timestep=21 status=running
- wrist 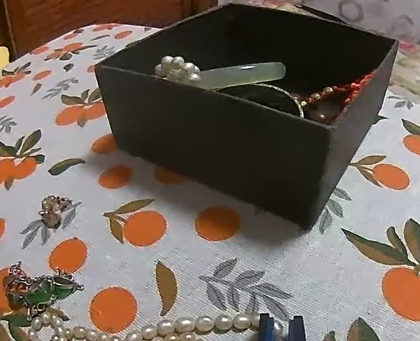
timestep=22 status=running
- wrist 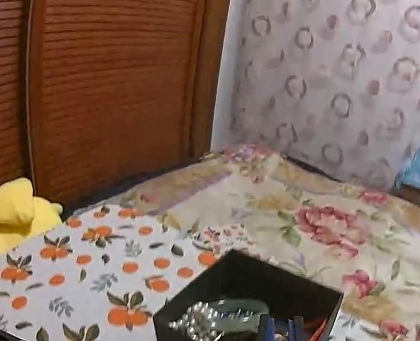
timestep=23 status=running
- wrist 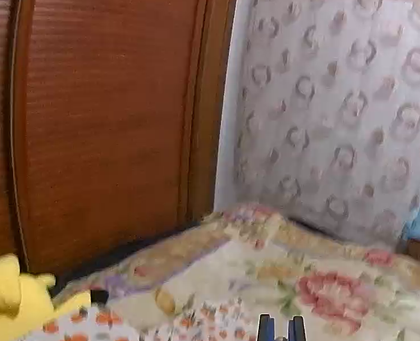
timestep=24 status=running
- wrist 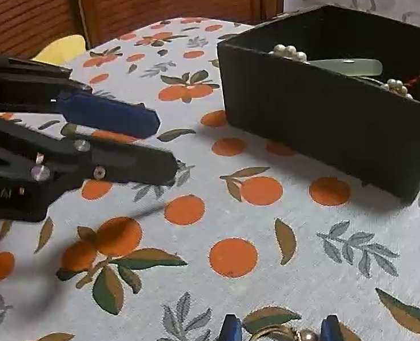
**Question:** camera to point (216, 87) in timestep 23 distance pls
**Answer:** 2252 millimeters

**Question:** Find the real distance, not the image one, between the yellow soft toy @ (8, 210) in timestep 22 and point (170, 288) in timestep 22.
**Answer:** 491 millimeters

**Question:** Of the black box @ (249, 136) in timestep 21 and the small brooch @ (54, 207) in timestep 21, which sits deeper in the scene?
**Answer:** The small brooch

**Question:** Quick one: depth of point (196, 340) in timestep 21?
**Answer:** 121 millimeters

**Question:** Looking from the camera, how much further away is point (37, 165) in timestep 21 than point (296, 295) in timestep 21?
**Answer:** 81 millimeters

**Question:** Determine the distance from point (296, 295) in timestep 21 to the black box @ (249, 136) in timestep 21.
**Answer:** 67 millimeters

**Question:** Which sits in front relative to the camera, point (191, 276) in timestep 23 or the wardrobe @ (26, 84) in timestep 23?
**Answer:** The wardrobe @ (26, 84) in timestep 23

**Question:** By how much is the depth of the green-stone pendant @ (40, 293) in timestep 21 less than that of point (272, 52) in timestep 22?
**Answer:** 2073 millimeters

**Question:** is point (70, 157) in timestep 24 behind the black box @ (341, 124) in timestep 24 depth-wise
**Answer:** No

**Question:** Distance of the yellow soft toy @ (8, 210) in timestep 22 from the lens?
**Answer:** 674 millimeters

